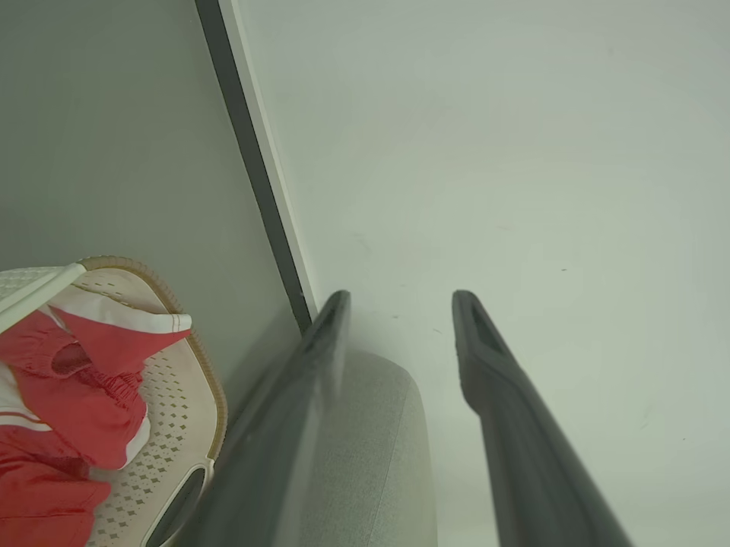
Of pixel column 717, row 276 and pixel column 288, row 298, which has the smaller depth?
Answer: pixel column 717, row 276
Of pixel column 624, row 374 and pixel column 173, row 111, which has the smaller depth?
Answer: pixel column 173, row 111
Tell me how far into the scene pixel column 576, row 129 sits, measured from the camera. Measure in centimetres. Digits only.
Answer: 54.0
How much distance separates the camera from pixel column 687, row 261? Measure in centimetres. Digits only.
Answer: 58.5
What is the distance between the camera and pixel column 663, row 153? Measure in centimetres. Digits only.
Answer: 51.7
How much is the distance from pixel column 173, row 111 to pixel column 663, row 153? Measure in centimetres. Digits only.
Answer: 74.5
